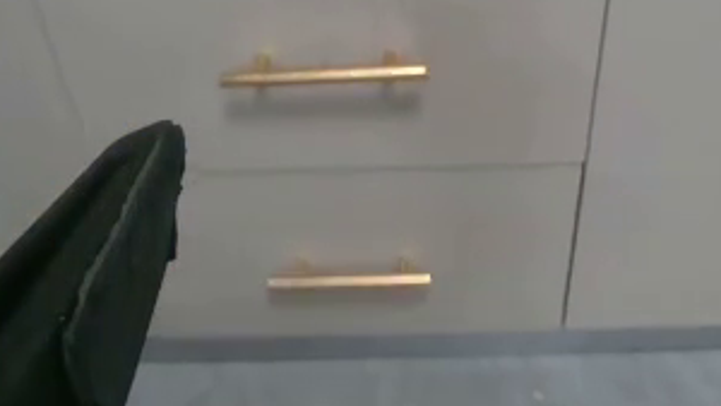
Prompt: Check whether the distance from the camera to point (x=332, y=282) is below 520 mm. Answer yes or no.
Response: no

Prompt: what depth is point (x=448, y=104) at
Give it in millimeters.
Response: around 641 mm

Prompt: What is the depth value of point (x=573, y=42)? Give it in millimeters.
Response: around 593 mm

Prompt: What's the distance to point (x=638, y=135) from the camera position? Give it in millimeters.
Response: around 663 mm

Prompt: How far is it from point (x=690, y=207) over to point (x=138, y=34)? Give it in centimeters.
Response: around 51.3 cm

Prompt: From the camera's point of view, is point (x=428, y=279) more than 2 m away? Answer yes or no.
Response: no

